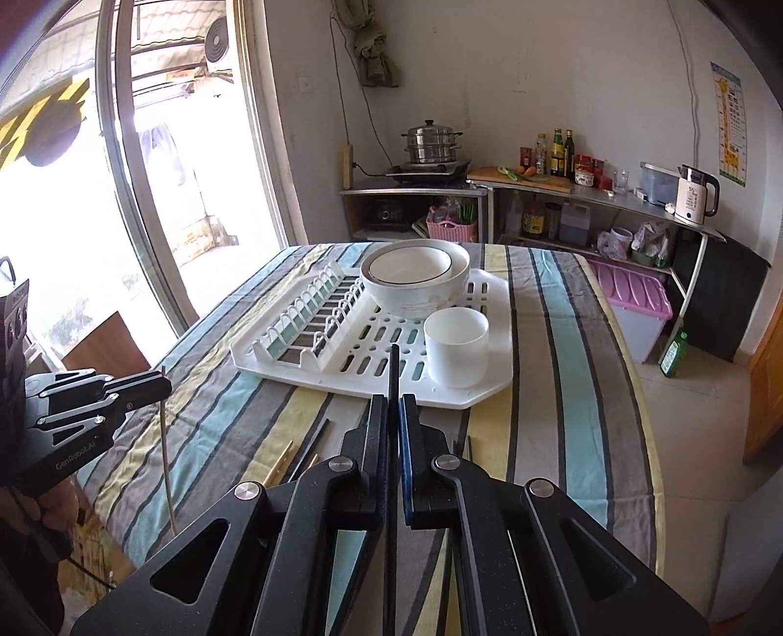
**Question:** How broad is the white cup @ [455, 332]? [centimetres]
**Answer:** Looks like 6.3 centimetres.

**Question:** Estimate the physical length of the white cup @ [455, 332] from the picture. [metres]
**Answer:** About 0.088 metres, I think.

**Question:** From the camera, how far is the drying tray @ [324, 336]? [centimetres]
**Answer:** Looks like 38.5 centimetres.

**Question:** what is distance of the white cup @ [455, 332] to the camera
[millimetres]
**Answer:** Estimated at 322 millimetres.

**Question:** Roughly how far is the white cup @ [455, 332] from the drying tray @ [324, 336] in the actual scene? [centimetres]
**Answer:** ~16.8 centimetres

